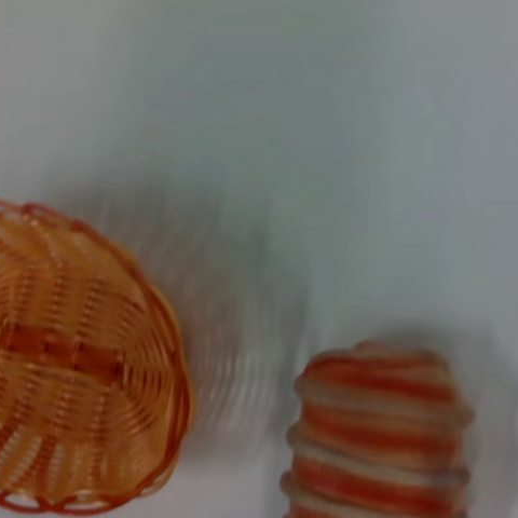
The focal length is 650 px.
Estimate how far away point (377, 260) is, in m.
0.261
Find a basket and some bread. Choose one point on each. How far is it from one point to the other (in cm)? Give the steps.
Basket: pixel (29, 353), depth ≈ 33.2 cm
Bread: pixel (376, 432), depth ≈ 21.8 cm
Gap across the image ≈ 14.8 cm
Depth gap = 33.2 − 21.8 = 11.4 cm
Distance = √(gap across the image² + depth gap²) = √(14.8² + 11.4²) = 18.7 cm
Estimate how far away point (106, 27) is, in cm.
33.9
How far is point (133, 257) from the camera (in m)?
0.309
